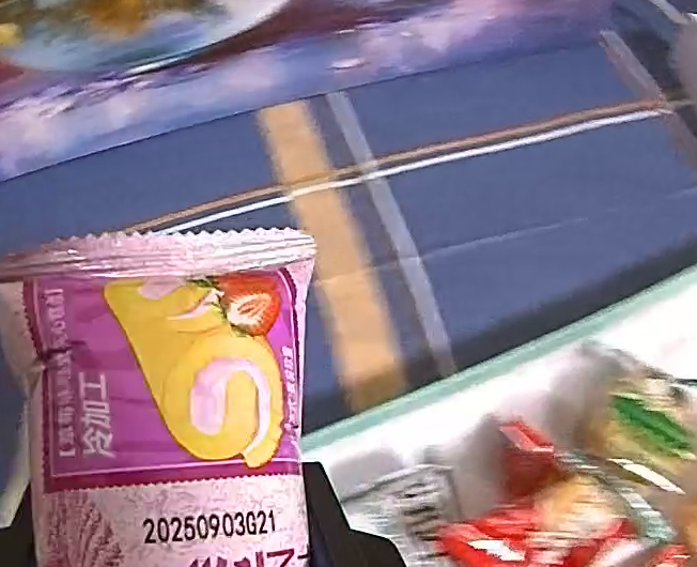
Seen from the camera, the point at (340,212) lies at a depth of 32.9 centimeters.
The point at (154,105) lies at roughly 34.0 centimeters from the camera.
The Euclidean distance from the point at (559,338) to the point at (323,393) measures 10.5 centimeters.
